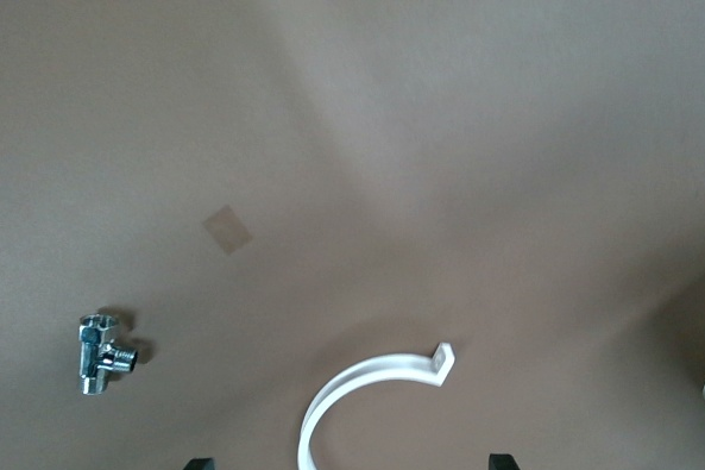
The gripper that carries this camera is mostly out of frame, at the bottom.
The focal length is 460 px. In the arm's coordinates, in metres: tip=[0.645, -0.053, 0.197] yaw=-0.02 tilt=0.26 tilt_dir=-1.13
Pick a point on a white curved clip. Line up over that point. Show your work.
White curved clip: at (308, 433)
Going straight down, the gripper lands at: (339, 290)
Gap right in the image ≈ -0.032 m
Gap up in the image ≈ -0.114 m
Image right, in the arm's axes = (cos(yaw), sin(yaw)) = (cos(-0.02), sin(-0.02)) = (1.000, -0.020)
Image up, in the arm's axes = (-sin(yaw), cos(yaw)) = (0.020, 1.000)
Move = gap right × image right + gap up × image up = -0.032 × (1.000, -0.020) + (-0.114) × (0.020, 1.000) = (-0.034, -0.113) m
Target = tip + move = (0.645, -0.053) + (-0.034, -0.113) = (0.611, -0.166) m
Distance to move = √((-0.034)² + (-0.113)²) = 0.118 m
Lined up to begin with (within 0.02 m)? 0.118 ≥ 0.02, so no
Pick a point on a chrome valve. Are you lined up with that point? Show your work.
Chrome valve: at (101, 353)
Going straight down, the gripper lands at: (339, 290)
Gap right in the image ≈ -0.174 m
Gap up in the image ≈ -0.031 m
Image right, in the arm's axes = (cos(yaw), sin(yaw)) = (cos(-0.02), sin(-0.02)) = (1.000, -0.020)
Image up, in the arm's axes = (-sin(yaw), cos(yaw)) = (0.020, 1.000)
Move = gap right × image right + gap up × image up = -0.174 × (1.000, -0.020) + (-0.031) × (0.020, 1.000) = (-0.175, -0.028) m
Target = tip + move = (0.645, -0.053) + (-0.175, -0.028) = (0.470, -0.081) m
Distance to move = √((-0.175)² + (-0.028)²) = 0.177 m
Lined up (within 0.02 m)? 0.177 ≥ 0.02, so no
